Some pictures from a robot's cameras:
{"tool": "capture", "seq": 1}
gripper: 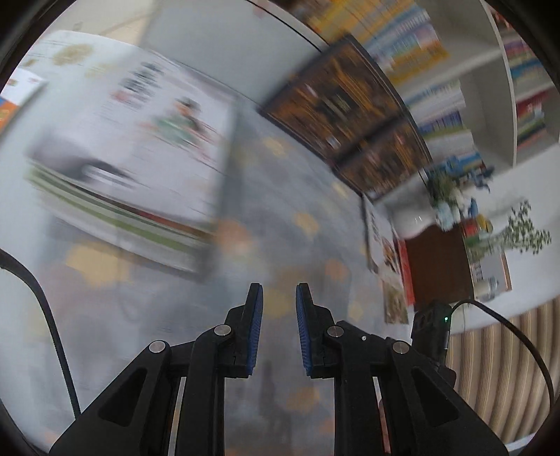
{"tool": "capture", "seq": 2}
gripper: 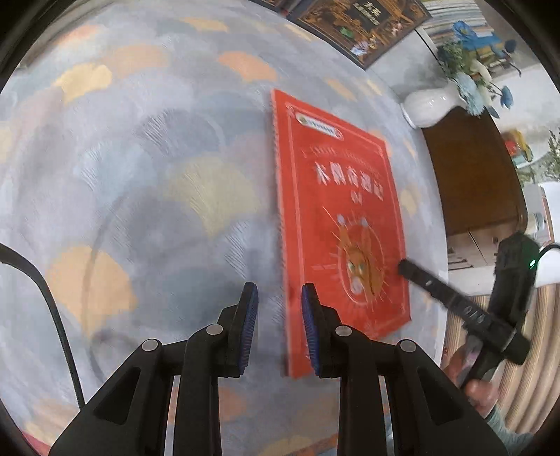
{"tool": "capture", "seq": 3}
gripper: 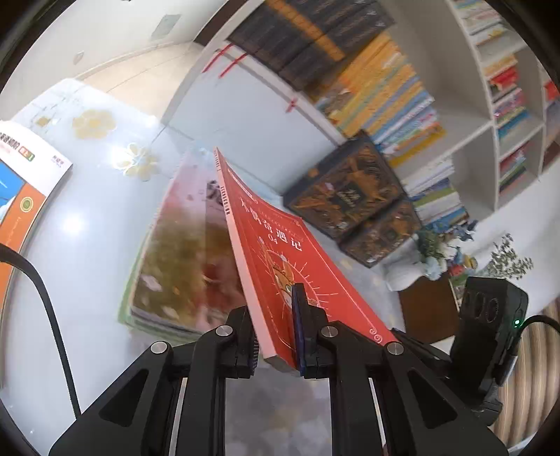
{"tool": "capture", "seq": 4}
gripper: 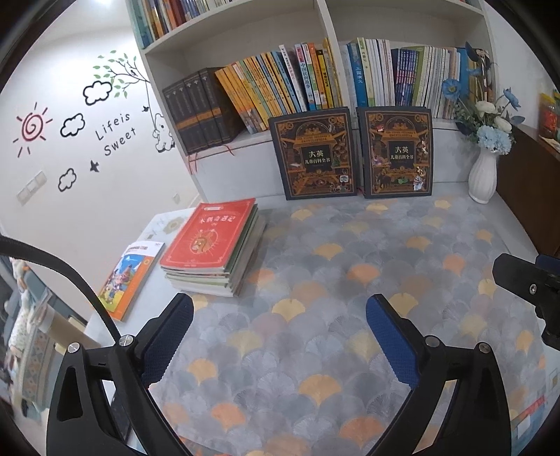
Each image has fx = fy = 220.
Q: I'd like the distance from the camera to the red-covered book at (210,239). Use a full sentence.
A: Along the camera's viewing axis, the red-covered book at (210,239) is 43.7 cm out.
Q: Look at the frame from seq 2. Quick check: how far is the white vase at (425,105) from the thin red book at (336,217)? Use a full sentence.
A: The distance separating the white vase at (425,105) and the thin red book at (336,217) is roughly 43.7 cm.
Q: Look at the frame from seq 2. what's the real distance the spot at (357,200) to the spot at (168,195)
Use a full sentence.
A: A string stretched from the spot at (357,200) to the spot at (168,195) would measure 15.7 cm.
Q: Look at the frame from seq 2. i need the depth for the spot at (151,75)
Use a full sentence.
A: The range from the camera to the spot at (151,75) is 10.5 cm.
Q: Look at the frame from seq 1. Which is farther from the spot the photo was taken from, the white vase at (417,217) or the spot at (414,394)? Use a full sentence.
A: Of the two, the white vase at (417,217) and the spot at (414,394), the farther is the white vase at (417,217).
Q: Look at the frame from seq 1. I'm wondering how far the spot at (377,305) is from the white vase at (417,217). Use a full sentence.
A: As the crow flies, the white vase at (417,217) to the spot at (377,305) is 35.7 cm.
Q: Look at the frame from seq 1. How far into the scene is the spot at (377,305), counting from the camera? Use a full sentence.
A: The z-distance from the camera to the spot at (377,305) is 41.3 cm.
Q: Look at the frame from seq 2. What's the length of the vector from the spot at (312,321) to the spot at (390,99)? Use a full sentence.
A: A straight line from the spot at (312,321) to the spot at (390,99) would be 49.2 cm long.
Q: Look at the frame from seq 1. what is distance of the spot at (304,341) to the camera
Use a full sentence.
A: Measured from the camera, the spot at (304,341) is 7.9 cm away.
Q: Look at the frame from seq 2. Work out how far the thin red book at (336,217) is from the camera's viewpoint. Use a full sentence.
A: The thin red book at (336,217) is at a depth of 16.9 cm.
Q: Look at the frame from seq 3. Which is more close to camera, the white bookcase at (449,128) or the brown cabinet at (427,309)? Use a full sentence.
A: Looking at the white bookcase at (449,128) and the brown cabinet at (427,309), the camera sits closer to the white bookcase.
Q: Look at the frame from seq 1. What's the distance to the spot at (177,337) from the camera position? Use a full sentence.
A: Seen from the camera, the spot at (177,337) lies at a depth of 16.1 cm.
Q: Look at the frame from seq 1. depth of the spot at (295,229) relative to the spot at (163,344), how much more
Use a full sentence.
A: The depth gap between the spot at (163,344) and the farther spot at (295,229) is 24.7 cm.
